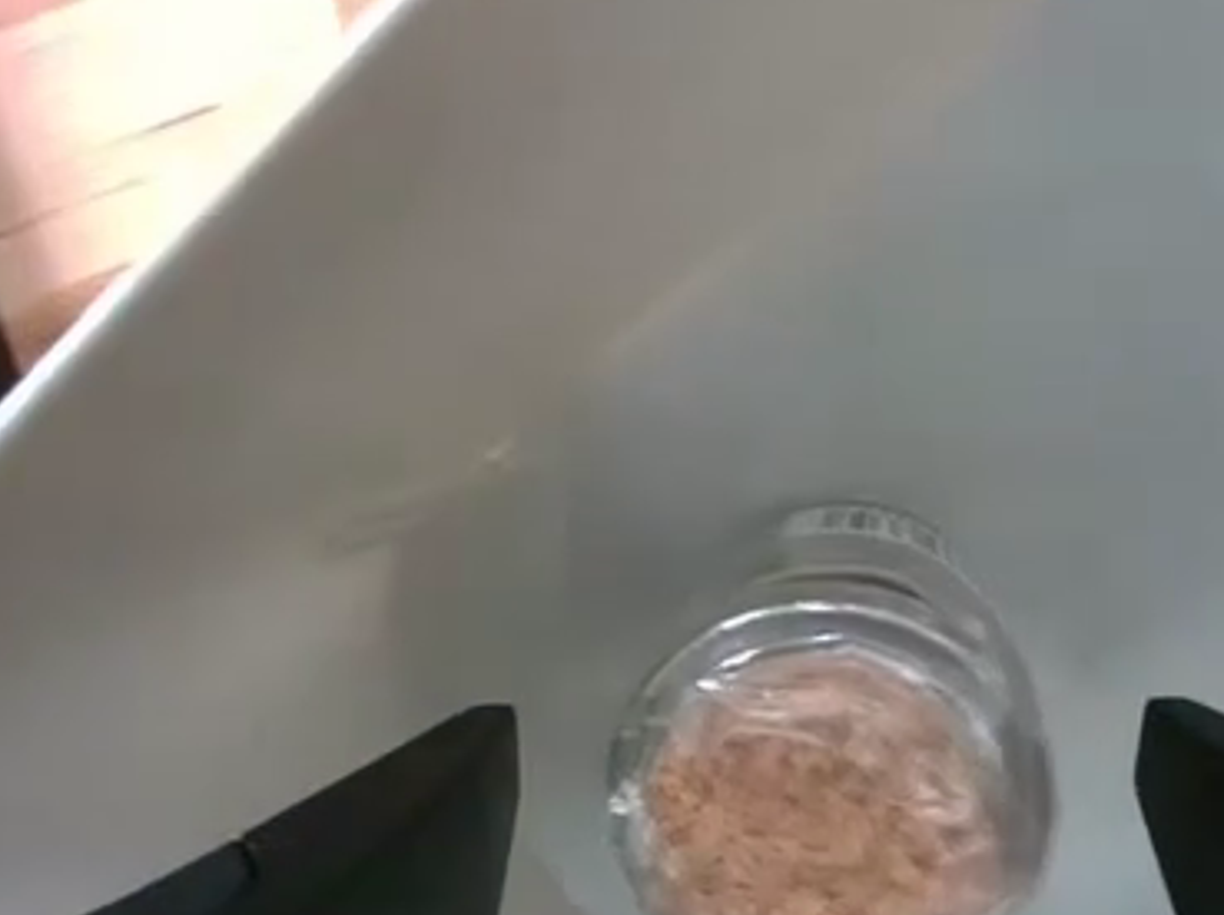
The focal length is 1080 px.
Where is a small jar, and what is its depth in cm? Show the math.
Location: (830, 810)
Edges: (693, 640), (1011, 911)
Size in the image = √((1011 − 693)² + (911 − 640)²) = 418 px
Real size ≈ 3.5 cm
Distance = focal length × real size / size in the image = 1080 × 3.5 / 418 = 9.0 cm
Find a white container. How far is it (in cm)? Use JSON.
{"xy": [1199, 263], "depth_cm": 12.8}
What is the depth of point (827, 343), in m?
0.138
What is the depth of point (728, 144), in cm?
13.3
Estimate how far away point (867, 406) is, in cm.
13.9
